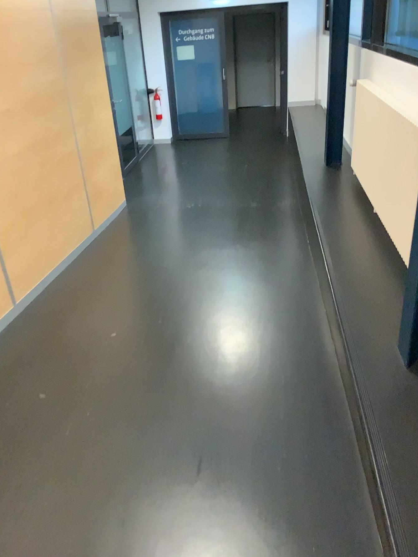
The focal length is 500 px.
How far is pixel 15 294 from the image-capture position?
3.32 metres

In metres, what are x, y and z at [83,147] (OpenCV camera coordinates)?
(-1.13, -1.18, 4.45)

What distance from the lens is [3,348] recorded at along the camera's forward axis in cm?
294

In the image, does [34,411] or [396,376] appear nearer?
[396,376]

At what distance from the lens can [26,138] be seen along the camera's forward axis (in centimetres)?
343

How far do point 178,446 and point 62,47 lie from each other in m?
3.50

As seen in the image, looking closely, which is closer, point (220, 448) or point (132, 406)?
point (220, 448)

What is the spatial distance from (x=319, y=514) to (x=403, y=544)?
31 centimetres

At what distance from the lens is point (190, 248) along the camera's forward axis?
4311 millimetres

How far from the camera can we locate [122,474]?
76.9 inches

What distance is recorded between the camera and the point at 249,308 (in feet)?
10.5

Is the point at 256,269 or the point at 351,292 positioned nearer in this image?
the point at 351,292

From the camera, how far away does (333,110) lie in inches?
183

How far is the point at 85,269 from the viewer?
4.04 metres

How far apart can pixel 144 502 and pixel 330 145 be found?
3.91 meters

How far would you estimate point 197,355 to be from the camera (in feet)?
8.97

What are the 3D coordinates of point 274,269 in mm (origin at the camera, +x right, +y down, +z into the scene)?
(499, -71, 3764)

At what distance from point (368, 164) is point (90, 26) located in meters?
2.71

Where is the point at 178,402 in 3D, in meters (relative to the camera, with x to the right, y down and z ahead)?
(-0.14, 0.59, 2.36)

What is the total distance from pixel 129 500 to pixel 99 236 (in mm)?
3263

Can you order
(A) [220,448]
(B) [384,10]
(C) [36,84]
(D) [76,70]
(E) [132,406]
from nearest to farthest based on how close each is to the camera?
(A) [220,448] → (E) [132,406] → (C) [36,84] → (B) [384,10] → (D) [76,70]

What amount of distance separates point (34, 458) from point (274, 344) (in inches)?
53.9

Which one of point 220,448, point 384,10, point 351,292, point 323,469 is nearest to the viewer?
point 323,469
